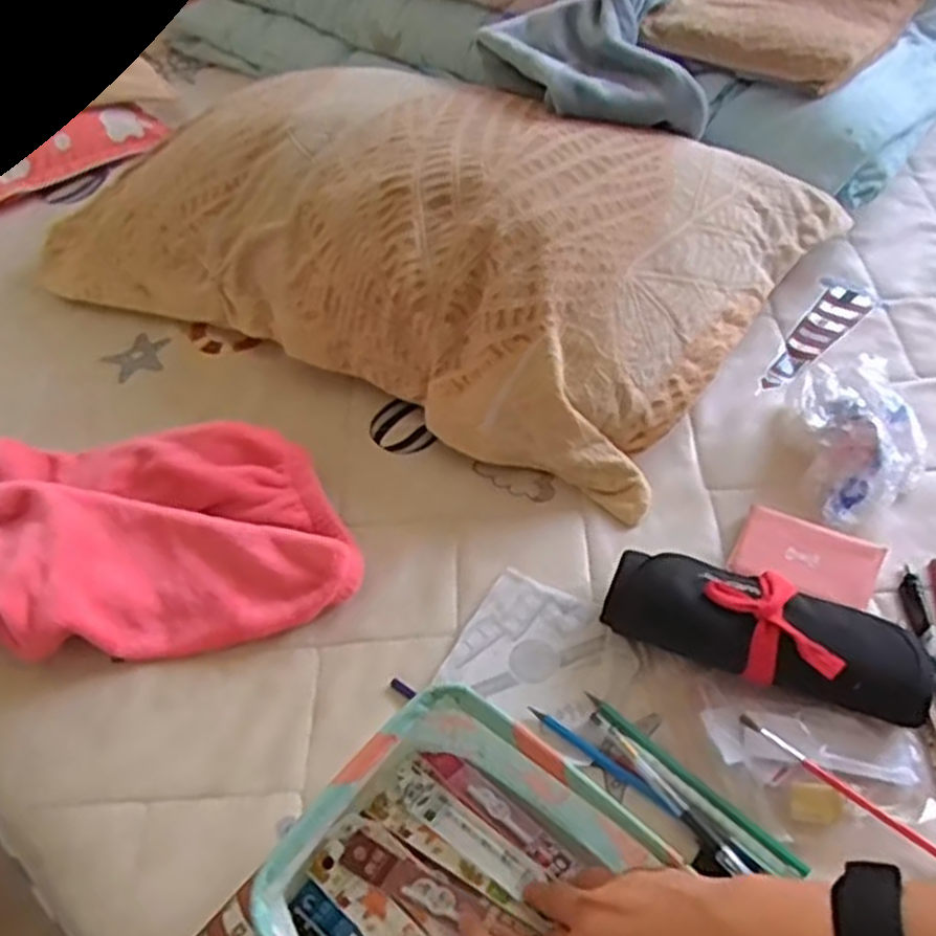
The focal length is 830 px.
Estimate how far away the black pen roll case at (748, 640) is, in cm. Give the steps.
Edges: (612, 579), (935, 684)
Real span ≈ 23.8 cm
Span in the image = √((935 − 612)² + (684 − 579)²) = 340 px
Depth = focal length × real span ÷ span in the image = 830 × 23.8 ÷ 340 = 58.1 cm
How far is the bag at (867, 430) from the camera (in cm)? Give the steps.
Edges: (821, 362), (866, 522)
Real span ≈ 13.5 cm
Span in the image = √((866 − 821)² + (522 − 362)²) = 166 px
Depth = focal length × real span ÷ span in the image = 830 × 13.5 ÷ 166 = 67.5 cm
